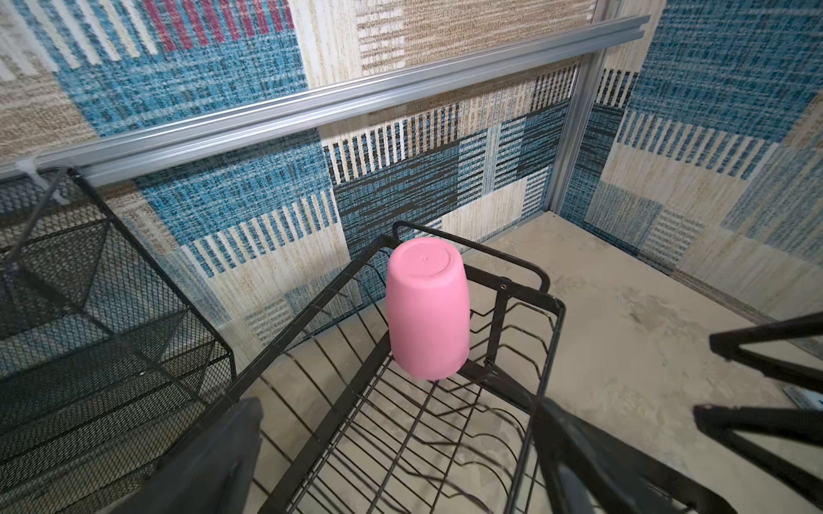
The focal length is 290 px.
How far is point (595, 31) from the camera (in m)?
0.437
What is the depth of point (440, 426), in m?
0.405
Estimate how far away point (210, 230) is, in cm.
37.6
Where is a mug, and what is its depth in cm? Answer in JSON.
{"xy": [427, 284], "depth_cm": 20.7}
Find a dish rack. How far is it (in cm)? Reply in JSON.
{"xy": [378, 441], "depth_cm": 40.2}
